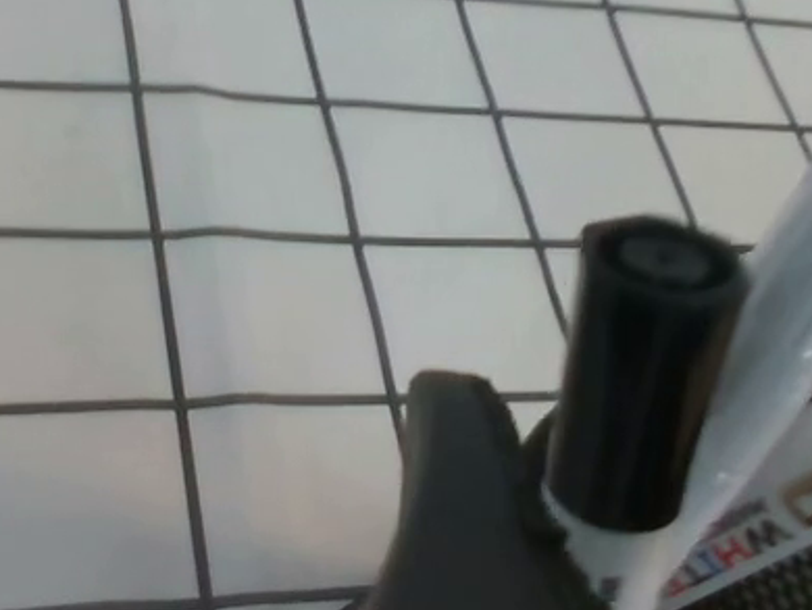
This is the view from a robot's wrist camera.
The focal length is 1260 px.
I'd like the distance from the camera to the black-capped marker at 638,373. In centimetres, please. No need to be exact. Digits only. 12
